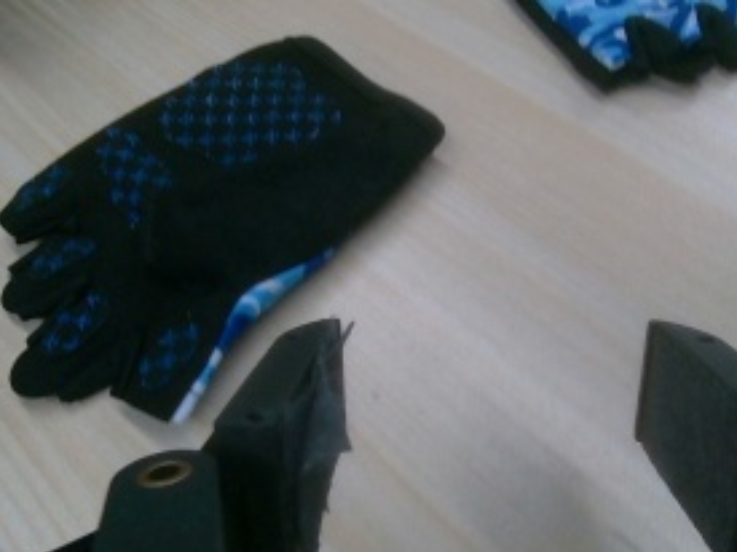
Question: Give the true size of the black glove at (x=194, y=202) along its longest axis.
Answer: around 13.3 centimetres

